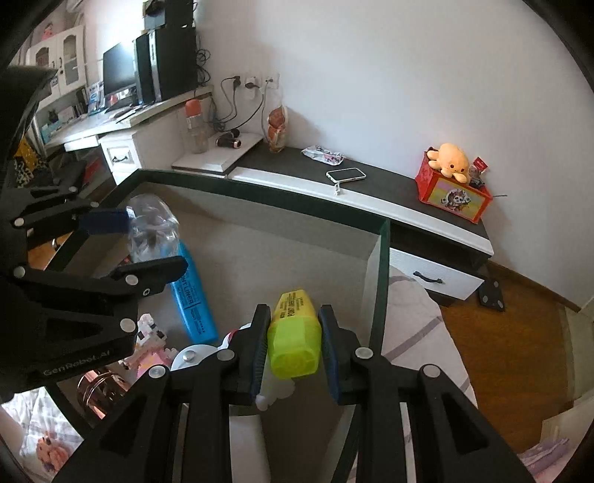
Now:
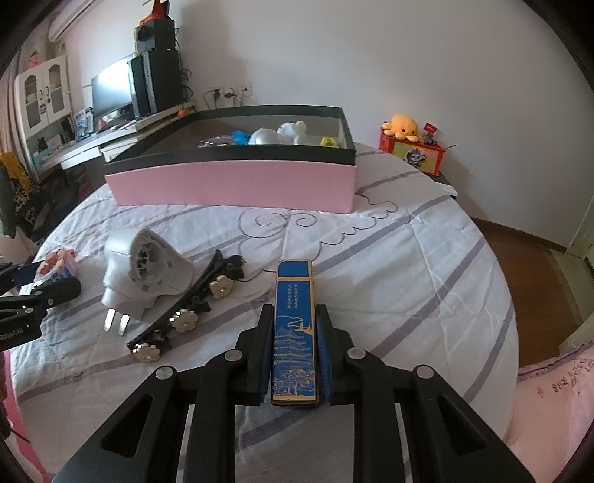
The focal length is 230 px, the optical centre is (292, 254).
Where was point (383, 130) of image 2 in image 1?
[428, 160]
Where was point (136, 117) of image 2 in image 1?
[140, 103]
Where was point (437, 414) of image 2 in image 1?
on the gripper
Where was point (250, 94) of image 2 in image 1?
[276, 87]
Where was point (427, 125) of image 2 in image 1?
[477, 160]
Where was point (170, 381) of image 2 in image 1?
on the gripper
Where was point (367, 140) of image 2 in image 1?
[406, 163]
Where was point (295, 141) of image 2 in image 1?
hidden
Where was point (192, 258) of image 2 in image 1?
out of view
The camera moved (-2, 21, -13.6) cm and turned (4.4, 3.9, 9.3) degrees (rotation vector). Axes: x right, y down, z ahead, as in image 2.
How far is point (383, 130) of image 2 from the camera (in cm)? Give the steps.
Match in image 1: (428, 160)
Lens distortion: too large to triangulate
Estimated depth ≈ 96.6 cm
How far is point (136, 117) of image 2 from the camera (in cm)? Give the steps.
Match in image 1: (140, 103)
Lens distortion: too large to triangulate
Estimated depth ≈ 81.8 cm
